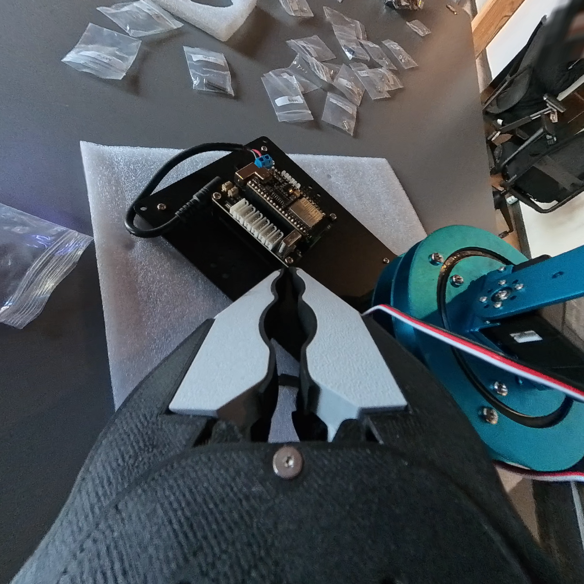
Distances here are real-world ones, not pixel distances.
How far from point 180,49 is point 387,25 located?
420 millimetres

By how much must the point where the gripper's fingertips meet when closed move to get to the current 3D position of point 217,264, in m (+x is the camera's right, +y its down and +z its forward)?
(-0.047, -0.005, 0.008)

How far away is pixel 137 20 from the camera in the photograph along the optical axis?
0.227m

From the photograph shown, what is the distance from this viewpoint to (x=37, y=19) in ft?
0.643

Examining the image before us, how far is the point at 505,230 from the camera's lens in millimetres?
2371

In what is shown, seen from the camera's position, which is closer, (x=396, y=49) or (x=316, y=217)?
(x=316, y=217)

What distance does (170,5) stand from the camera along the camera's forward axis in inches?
9.76

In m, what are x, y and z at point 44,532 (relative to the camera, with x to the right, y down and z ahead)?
(-0.104, 0.101, 0.102)

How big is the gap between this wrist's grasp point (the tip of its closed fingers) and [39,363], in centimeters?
13.6

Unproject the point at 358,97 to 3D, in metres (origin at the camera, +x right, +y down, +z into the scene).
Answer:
(0.085, -0.250, 0.315)

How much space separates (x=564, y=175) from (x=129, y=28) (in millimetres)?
2685

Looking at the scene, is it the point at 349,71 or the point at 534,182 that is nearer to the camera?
the point at 349,71

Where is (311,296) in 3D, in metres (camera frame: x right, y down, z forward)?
(0.009, 0.002, 0.108)

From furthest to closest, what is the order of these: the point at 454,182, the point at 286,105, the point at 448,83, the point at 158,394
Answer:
the point at 448,83
the point at 454,182
the point at 286,105
the point at 158,394

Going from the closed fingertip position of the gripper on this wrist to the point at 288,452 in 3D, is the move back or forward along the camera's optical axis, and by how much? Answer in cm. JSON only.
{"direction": "back", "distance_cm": 10.1}

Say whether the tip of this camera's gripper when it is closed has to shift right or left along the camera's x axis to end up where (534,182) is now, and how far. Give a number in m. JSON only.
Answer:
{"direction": "right", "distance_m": 1.830}

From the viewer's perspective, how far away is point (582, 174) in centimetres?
174.4

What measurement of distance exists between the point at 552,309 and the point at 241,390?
0.120 m

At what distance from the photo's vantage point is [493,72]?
3.834 m

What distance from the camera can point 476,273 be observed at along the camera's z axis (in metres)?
0.131

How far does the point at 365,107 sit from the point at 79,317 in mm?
373

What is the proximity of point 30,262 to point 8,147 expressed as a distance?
0.277 ft

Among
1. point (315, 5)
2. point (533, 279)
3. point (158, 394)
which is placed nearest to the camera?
point (158, 394)

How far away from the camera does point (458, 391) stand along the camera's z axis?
0.100 meters

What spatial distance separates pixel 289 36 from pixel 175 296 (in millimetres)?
377

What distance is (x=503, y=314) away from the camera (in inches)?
3.79

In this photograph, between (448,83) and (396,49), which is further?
(448,83)
